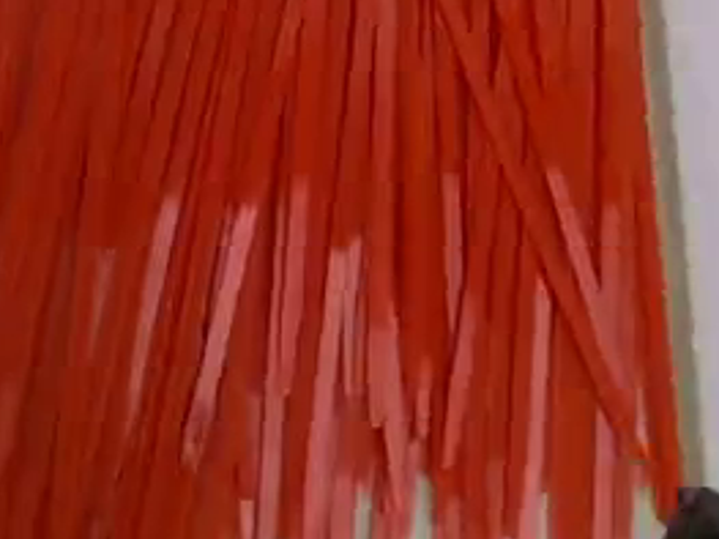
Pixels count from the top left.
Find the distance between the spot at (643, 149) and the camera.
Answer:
It's roughly 34.4 centimetres from the lens.
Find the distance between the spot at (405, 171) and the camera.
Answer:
It's roughly 31.6 centimetres from the lens.
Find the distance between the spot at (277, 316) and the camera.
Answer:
It's roughly 30.1 centimetres from the lens.
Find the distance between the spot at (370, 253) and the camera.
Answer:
It's roughly 30.9 centimetres from the lens.
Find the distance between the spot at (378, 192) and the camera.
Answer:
It's roughly 31.1 centimetres from the lens.
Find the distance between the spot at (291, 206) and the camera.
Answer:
It's roughly 30.3 centimetres from the lens.
